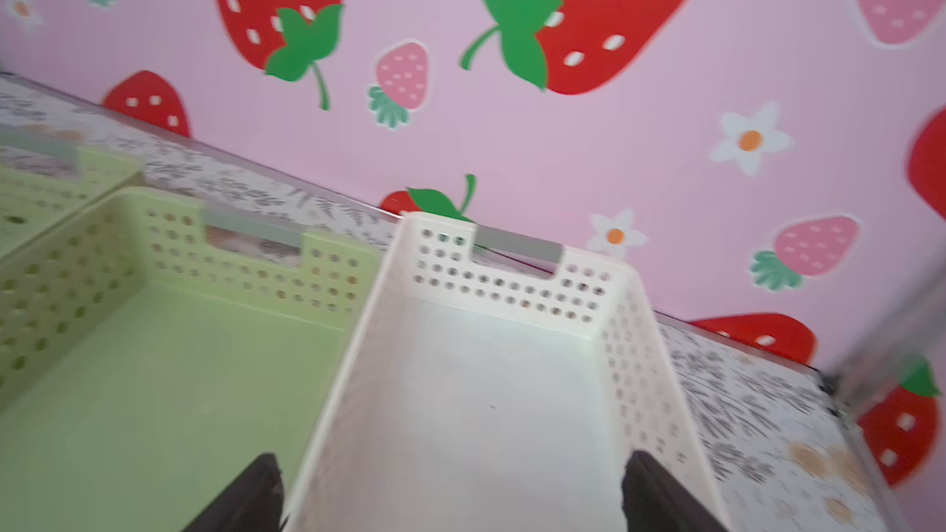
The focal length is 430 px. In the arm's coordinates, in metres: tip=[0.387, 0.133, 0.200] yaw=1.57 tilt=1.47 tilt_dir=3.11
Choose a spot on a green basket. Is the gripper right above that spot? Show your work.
Green basket: pixel (75, 398)
Going straight down, the gripper lands: below the image
Error right in the image ≈ -0.209 m
Error up in the image ≈ 0.130 m
Image right, in the arm's axes = (cos(yaw), sin(yaw)) = (cos(1.57), sin(1.57)) = (0.001, 1.000)
Image up, in the arm's axes = (-sin(yaw), cos(yaw)) = (-1.000, 0.001)
Move = error right * image right + error up * image up = -0.209 * (0.001, 1.000) + 0.130 * (-1.000, 0.001) = (-0.130, -0.209) m
New position = tip + move = (0.387, 0.133) + (-0.130, -0.209) = (0.257, -0.076) m
Length of the move = sqrt((-0.130)^2 + (-0.209)^2) = 0.246 m
Lined up (within 0.02 m)? 0.246 >= 0.02, so no
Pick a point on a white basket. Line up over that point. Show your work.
White basket: pixel (508, 380)
Going straight down, the gripper lands: below the image
Error right in the image ≈ 0.088 m
Error up in the image ≈ 0.182 m
Image right, in the arm's axes = (cos(yaw), sin(yaw)) = (cos(1.57), sin(1.57)) = (0.001, 1.000)
Image up, in the arm's axes = (-sin(yaw), cos(yaw)) = (-1.000, 0.001)
Move = error right * image right + error up * image up = 0.088 * (0.001, 1.000) + 0.182 * (-1.000, 0.001) = (-0.182, 0.088) m
New position = tip + move = (0.387, 0.133) + (-0.182, 0.088) = (0.205, 0.221) m
Length of the move = sqrt((-0.182)^2 + 0.088^2) = 0.202 m
Lined up to begin with (within 0.02 m)? 0.202 >= 0.02, so no
